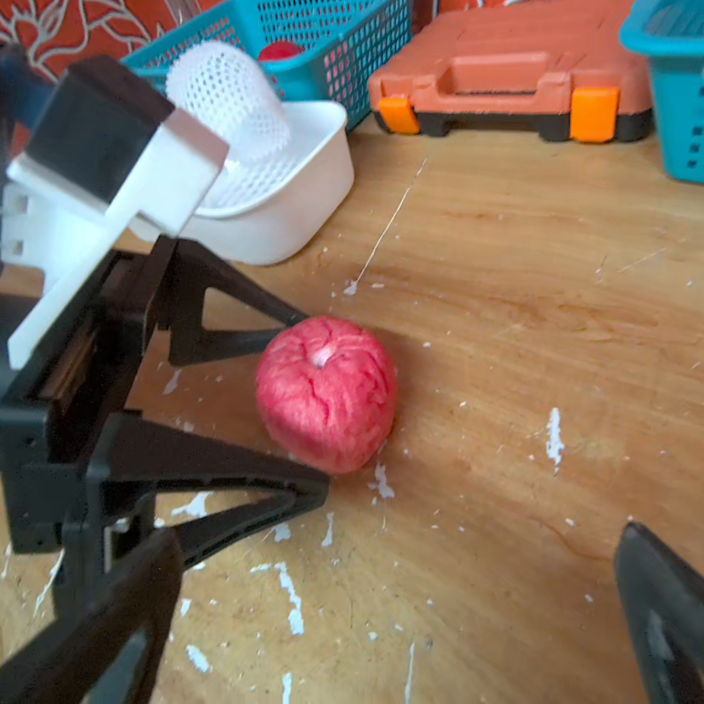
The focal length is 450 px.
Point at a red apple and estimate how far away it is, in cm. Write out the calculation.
Location: (328, 375)
Edges: (269, 345), (386, 436)
Size in pixels = √((386 − 269)² + (436 − 345)²) = 148 px
Real size ≈ 7.2 cm
Distance = focal length × real size ÷ size in pixels = 450 × 7.2 ÷ 148 = 21.9 cm
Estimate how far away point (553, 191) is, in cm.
36.1
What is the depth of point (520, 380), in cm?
25.2
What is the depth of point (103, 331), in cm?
17.2
